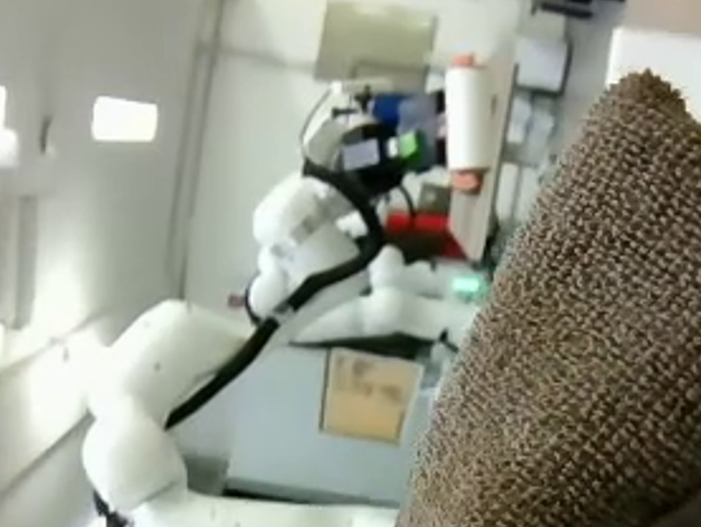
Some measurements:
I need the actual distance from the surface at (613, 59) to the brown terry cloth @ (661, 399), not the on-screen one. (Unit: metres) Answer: 0.75 metres.
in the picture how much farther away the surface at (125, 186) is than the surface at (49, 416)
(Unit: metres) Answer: 0.66 metres.
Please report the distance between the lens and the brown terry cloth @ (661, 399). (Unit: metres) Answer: 0.10 metres.
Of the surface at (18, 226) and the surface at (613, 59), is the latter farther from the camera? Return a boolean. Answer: False
